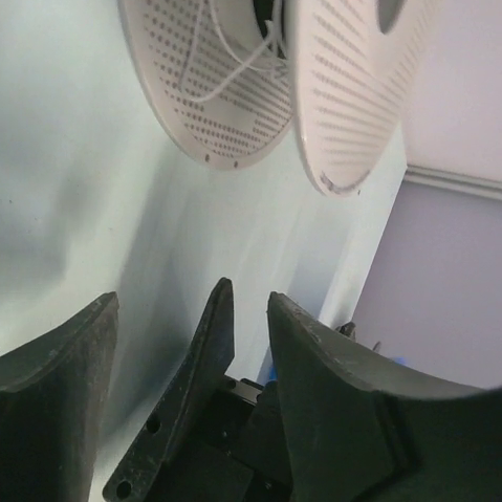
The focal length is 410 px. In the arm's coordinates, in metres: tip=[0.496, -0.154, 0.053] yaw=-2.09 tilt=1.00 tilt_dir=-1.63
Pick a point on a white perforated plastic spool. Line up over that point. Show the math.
White perforated plastic spool: pixel (232, 130)
Going straight down, the gripper lands at: (115, 270)
Offset right in the picture: about 0.087 m
Offset up in the picture: about 0.042 m
Picture right, in the arm's axes = (cos(yaw), sin(yaw)) = (cos(-2.09), sin(-2.09)) = (-0.496, -0.868)
Picture up, in the arm's axes = (-sin(yaw), cos(yaw)) = (0.868, -0.496)
Move = offset right * picture right + offset up * picture up = 0.087 * (-0.496, -0.868) + 0.042 * (0.868, -0.496) = (-0.007, -0.096) m
Goal = tip + move = (0.496, -0.154) + (-0.007, -0.096) = (0.489, -0.250) m
Length of the move = sqrt((-0.007)^2 + (-0.096)^2) = 0.096 m
Lined up before moving (within 0.02 m)? 0.096 >= 0.02, so no
